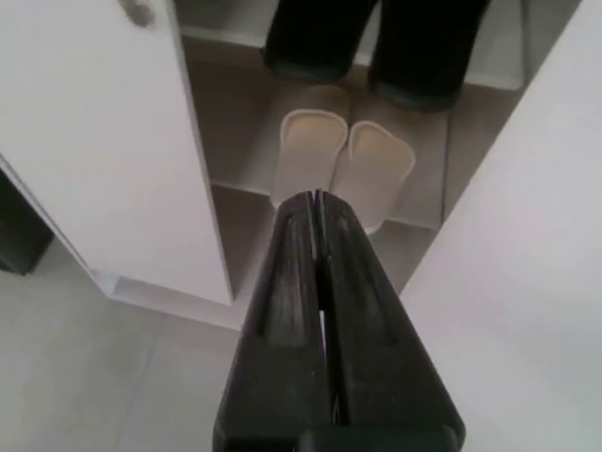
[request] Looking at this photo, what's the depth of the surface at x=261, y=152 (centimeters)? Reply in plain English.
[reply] The camera is separated from the surface at x=261, y=152 by 60.2 cm.
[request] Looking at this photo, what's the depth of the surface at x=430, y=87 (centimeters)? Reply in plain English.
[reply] The camera is separated from the surface at x=430, y=87 by 37.8 cm.
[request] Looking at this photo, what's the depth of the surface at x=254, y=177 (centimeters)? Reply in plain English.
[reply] The camera is separated from the surface at x=254, y=177 by 58.7 cm.
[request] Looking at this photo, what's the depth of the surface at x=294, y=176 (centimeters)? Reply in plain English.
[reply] The camera is separated from the surface at x=294, y=176 by 57.7 cm.
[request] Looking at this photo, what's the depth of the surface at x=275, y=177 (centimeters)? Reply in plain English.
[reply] The camera is separated from the surface at x=275, y=177 by 58.1 cm.
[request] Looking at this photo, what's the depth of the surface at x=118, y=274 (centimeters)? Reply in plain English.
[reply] The camera is separated from the surface at x=118, y=274 by 83.0 cm.
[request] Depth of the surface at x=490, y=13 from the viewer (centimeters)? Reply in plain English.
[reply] Looking through the camera, the surface at x=490, y=13 is about 39.5 cm away.
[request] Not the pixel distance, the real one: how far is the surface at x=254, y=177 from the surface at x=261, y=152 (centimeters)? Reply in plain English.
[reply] A straight line from the surface at x=254, y=177 to the surface at x=261, y=152 would be 3.8 cm long.
